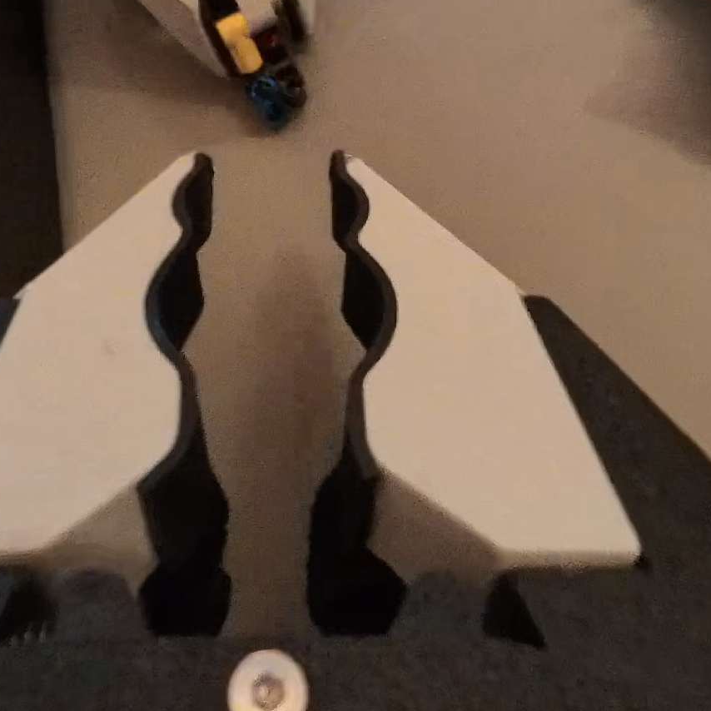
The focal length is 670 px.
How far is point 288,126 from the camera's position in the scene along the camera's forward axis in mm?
189

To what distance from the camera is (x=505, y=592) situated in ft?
0.230

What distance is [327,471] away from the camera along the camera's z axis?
0.177 metres

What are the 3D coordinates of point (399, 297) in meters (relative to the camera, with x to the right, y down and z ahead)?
(0.005, -0.009, 0.096)

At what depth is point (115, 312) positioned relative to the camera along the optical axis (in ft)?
0.292

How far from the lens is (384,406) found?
0.266ft

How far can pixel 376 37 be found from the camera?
187 mm

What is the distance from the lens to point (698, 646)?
0.065m

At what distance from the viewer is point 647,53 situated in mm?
175

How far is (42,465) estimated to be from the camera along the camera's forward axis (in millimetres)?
71
